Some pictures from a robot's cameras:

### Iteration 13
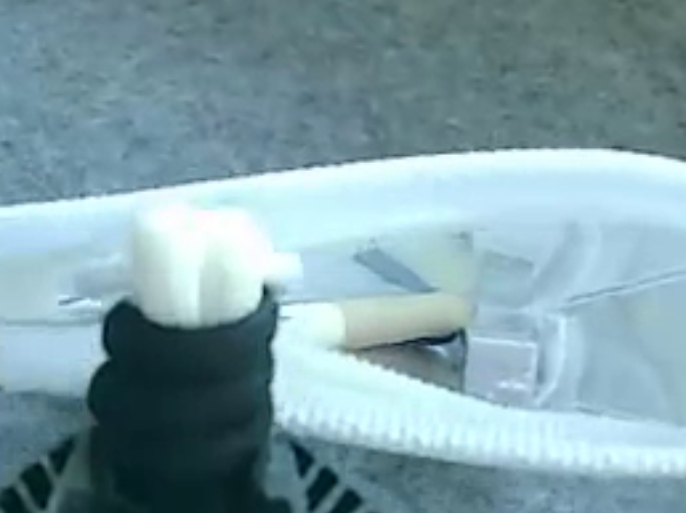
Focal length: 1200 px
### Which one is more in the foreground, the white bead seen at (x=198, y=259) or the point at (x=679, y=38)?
the white bead seen at (x=198, y=259)

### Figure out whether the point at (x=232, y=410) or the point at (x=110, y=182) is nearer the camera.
the point at (x=232, y=410)

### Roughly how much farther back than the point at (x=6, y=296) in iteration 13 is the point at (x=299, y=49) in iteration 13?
roughly 28.6 cm


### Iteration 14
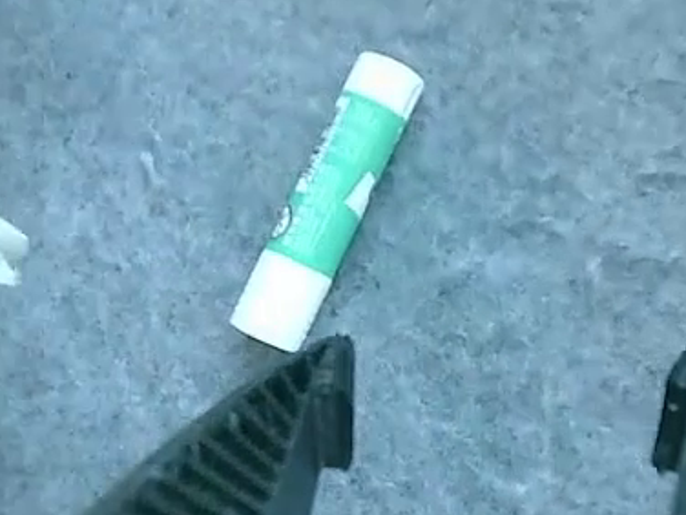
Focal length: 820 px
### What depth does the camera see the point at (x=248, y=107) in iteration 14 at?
roughly 25.0 cm

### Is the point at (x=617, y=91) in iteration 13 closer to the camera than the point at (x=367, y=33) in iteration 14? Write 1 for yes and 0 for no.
0

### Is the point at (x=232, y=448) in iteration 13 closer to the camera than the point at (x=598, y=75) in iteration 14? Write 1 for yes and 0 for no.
1

